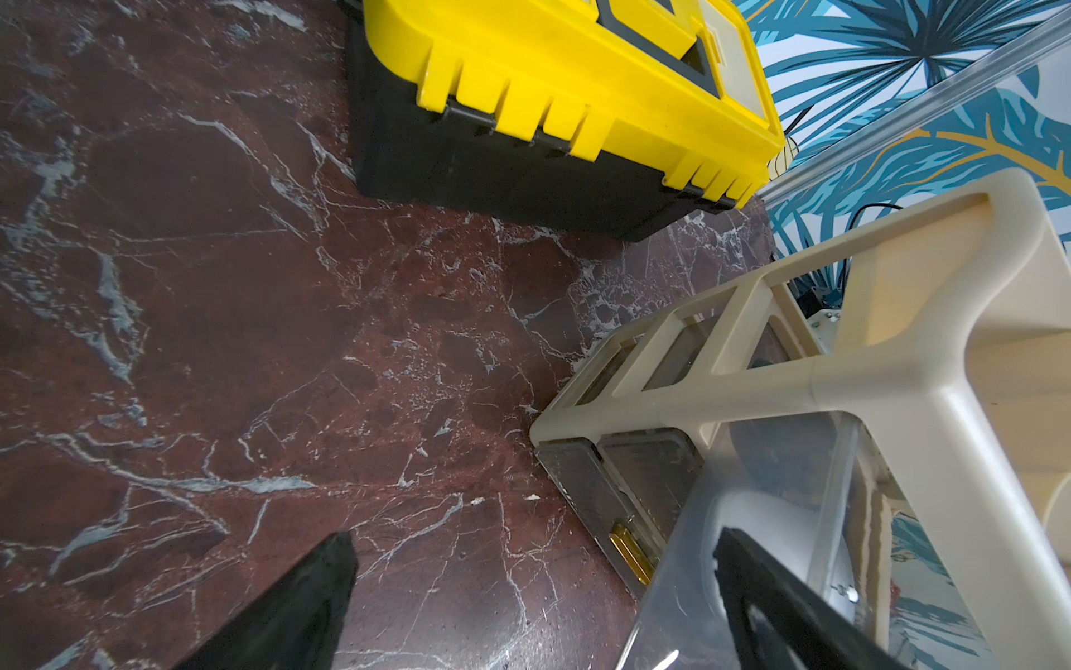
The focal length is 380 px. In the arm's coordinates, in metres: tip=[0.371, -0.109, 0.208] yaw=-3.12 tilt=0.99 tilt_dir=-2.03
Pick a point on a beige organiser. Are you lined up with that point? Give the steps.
Beige organiser: pixel (946, 364)
Where the gripper would land if it went straight down: (364, 511)
Gap right in the picture ≈ 0.115 m
Gap up in the picture ≈ 0.048 m
Picture right, in the arm's axes = (cos(yaw), sin(yaw)) = (cos(-3.12), sin(-3.12)) = (-1.000, -0.022)
Picture up, in the arm's axes = (-sin(yaw), cos(yaw)) = (0.022, -1.000)
Move = gap right × picture right + gap up × picture up = 0.115 × (-1.000, -0.022) + 0.048 × (0.022, -1.000) = (-0.114, -0.051) m
Goal = tip + move = (0.371, -0.109) + (-0.114, -0.051) = (0.257, -0.160) m
Distance to move = √((-0.114)² + (-0.051)²) = 0.125 m
Lined up (within 0.02 m)? 0.125 ≥ 0.02, so no
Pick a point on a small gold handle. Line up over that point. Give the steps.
Small gold handle: pixel (622, 538)
Where the gripper would land if it went straight down: (364, 511)
Gap right in the picture ≈ 0.169 m
Gap up in the picture ≈ -0.020 m
Picture right, in the arm's axes = (cos(yaw), sin(yaw)) = (cos(-3.12), sin(-3.12)) = (-1.000, -0.022)
Picture up, in the arm's axes = (-sin(yaw), cos(yaw)) = (0.022, -1.000)
Move = gap right × picture right + gap up × picture up = 0.169 × (-1.000, -0.022) + (-0.020) × (0.022, -1.000) = (-0.169, 0.016) m
Goal = tip + move = (0.371, -0.109) + (-0.169, 0.016) = (0.202, -0.093) m
Distance to move = √((-0.169)² + 0.016²) = 0.170 m
Lined up before moving (within 0.02 m)? 0.170 ≥ 0.02, so no
